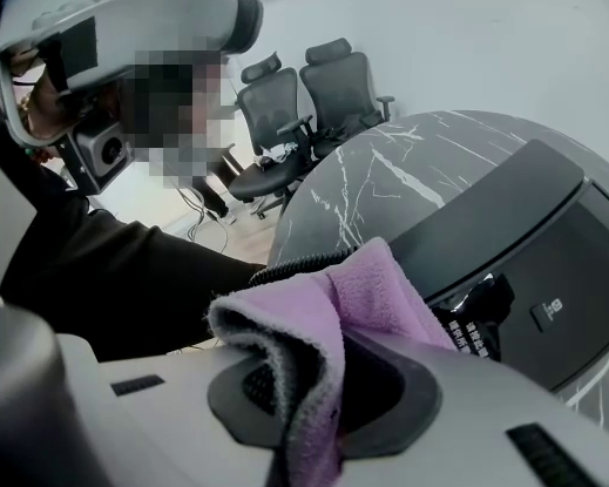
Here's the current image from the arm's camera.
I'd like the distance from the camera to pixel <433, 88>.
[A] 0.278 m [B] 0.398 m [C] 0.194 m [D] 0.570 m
[D] 0.570 m
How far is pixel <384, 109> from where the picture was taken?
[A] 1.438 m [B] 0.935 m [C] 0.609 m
[B] 0.935 m
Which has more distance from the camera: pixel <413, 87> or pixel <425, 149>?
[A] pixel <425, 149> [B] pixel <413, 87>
[B] pixel <413, 87>
